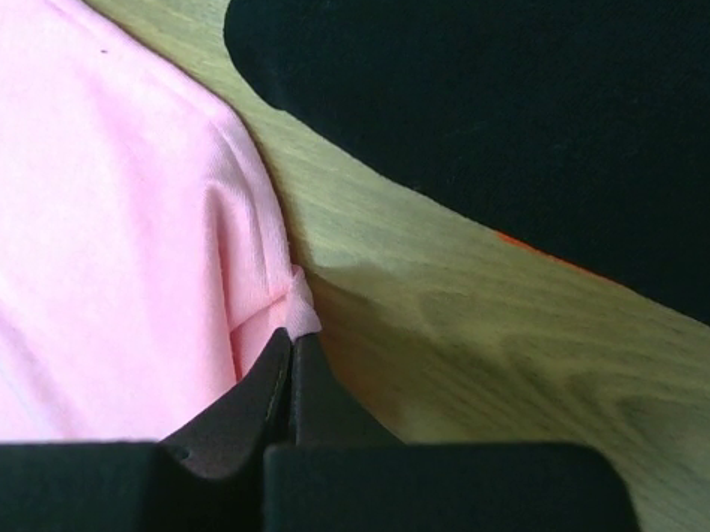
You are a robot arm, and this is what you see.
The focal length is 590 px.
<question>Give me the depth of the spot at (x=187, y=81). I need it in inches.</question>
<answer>6.5 in.</answer>
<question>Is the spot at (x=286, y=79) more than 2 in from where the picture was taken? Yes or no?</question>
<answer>Yes.</answer>
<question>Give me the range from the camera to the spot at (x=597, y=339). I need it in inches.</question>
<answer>5.5 in.</answer>
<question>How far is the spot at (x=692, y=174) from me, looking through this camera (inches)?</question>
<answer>3.6 in.</answer>
